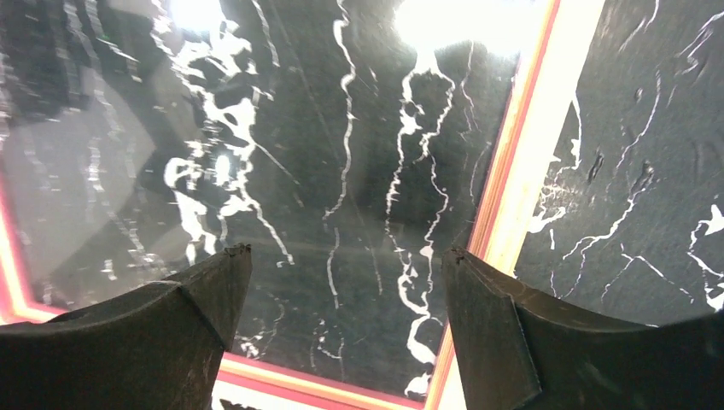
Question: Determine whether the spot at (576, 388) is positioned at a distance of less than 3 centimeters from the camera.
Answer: no

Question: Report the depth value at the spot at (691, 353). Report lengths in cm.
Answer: 4.2 centimeters

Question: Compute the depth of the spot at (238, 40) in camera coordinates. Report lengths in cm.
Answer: 18.0 centimeters

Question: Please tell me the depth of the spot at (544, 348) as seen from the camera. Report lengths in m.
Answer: 0.067 meters

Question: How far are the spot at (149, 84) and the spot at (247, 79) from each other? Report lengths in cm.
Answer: 5.7 centimeters

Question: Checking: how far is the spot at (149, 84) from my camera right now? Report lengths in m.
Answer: 0.197 meters

